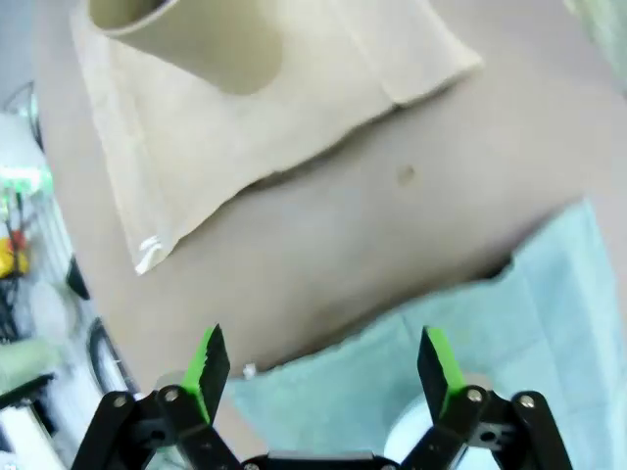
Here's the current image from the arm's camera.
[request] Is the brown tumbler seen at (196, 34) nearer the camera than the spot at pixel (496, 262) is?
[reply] Yes.
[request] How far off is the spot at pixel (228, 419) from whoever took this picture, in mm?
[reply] About 322 mm.
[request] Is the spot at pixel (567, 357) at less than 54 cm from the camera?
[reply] Yes.
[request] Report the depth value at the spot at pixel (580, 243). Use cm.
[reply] About 23.7 cm.
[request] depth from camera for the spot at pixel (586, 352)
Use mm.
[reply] About 224 mm.
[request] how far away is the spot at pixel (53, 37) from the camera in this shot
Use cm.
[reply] About 35.3 cm.
